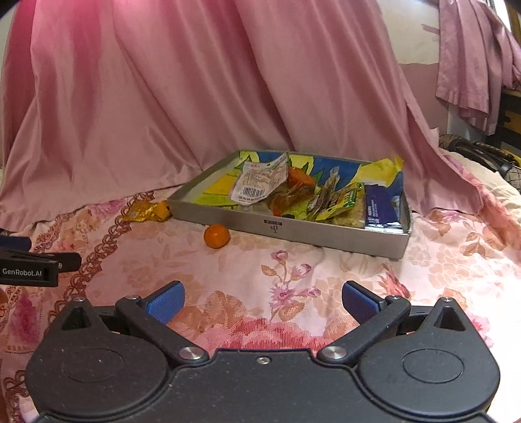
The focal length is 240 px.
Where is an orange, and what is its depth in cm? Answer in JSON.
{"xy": [216, 237], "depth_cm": 30.7}
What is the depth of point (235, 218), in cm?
32.2
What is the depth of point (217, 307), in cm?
23.3
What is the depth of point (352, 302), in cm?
11.1
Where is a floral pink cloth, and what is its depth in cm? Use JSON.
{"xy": [257, 291], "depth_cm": 24.6}
